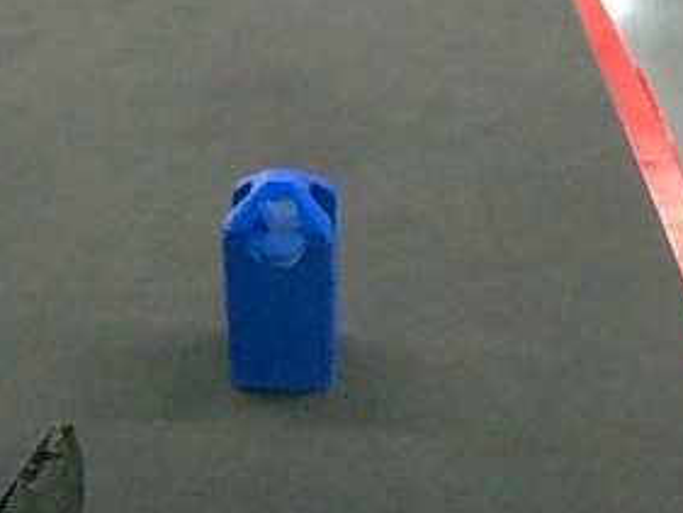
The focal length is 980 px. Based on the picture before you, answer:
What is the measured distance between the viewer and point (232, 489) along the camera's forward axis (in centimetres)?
38.4

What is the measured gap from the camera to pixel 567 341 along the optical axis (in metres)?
0.47

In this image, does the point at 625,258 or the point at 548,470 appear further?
the point at 625,258

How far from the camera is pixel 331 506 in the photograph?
14.83 inches

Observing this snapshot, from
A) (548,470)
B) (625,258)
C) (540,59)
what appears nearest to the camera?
(548,470)

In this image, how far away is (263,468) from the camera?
1.289ft

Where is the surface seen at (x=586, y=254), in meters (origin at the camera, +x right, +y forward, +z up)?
(0.138, 0.541, 0.002)

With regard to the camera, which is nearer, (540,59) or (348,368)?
(348,368)

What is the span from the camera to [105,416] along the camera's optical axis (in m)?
0.42

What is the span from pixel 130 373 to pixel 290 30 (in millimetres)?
493

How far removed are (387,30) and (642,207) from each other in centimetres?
36.0

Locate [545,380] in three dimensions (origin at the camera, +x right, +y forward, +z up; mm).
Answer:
(93, 441, -56)

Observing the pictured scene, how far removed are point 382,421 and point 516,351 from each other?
83mm

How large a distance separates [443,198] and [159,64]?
313mm

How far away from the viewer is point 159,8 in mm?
907

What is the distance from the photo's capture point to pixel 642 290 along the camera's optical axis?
50.8 centimetres

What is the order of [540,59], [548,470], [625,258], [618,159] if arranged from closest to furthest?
[548,470] < [625,258] < [618,159] < [540,59]

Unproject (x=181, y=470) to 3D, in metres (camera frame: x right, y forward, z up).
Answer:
(-0.063, 0.392, -0.084)

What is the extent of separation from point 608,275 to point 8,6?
25.32 inches

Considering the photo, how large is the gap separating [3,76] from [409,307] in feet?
1.42

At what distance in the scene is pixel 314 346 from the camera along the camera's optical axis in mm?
419

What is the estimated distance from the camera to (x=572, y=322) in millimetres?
482
